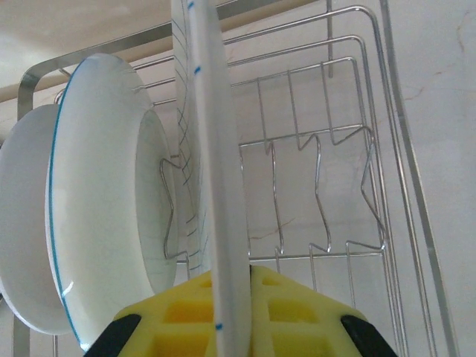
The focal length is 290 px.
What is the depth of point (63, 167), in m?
0.114
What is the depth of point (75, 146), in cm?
11.9
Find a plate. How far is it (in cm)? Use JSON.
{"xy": [27, 284], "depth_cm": 16.9}
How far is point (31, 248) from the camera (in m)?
0.170
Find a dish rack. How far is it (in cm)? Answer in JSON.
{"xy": [335, 193], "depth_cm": 27.2}
